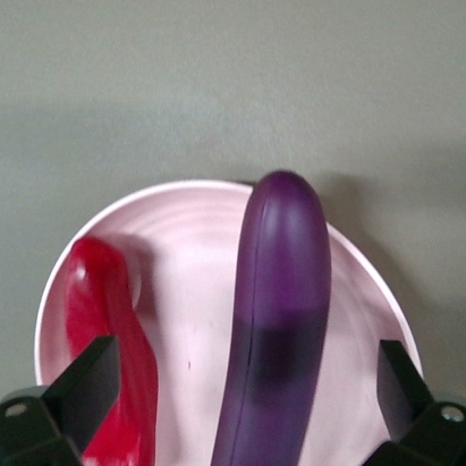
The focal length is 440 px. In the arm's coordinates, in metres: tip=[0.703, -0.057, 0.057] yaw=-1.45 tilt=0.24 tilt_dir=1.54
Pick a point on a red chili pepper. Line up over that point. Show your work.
Red chili pepper: pixel (141, 387)
Spot straight below the gripper: (249, 364)
Gap right in the image ≈ -0.068 m
Gap up in the image ≈ -0.033 m
Image right, in the arm's axes = (cos(yaw), sin(yaw)) = (cos(-1.45), sin(-1.45)) = (0.121, -0.993)
Image up, in the arm's axes = (-sin(yaw), cos(yaw)) = (0.993, 0.121)
Move = gap right × image right + gap up × image up = -0.068 × (0.121, -0.993) + (-0.033) × (0.993, 0.121) = (-0.041, 0.064) m
New position = tip + move = (0.703, -0.057) + (-0.041, 0.064) = (0.662, 0.007) m
Distance to move = √((-0.041)² + 0.064²) = 0.076 m
Lined up already (within 0.02 m)? 0.076 ≥ 0.02, so no
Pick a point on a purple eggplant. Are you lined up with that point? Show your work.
Purple eggplant: pixel (274, 319)
Spot straight below the gripper: (249, 364)
Gap right in the image ≈ 0.011 m
Gap up in the image ≈ 0.020 m
Image right, in the arm's axes = (cos(yaw), sin(yaw)) = (cos(-1.45), sin(-1.45)) = (0.121, -0.993)
Image up, in the arm's axes = (-sin(yaw), cos(yaw)) = (0.993, 0.121)
Move = gap right × image right + gap up × image up = 0.011 × (0.121, -0.993) + 0.020 × (0.993, 0.121) = (0.021, -0.009) m
New position = tip + move = (0.703, -0.057) + (0.021, -0.009) = (0.724, -0.066) m
Distance to move = √(0.021² + (-0.009)²) = 0.023 m
Lined up (within 0.02 m)? 0.023 ≥ 0.02, so no
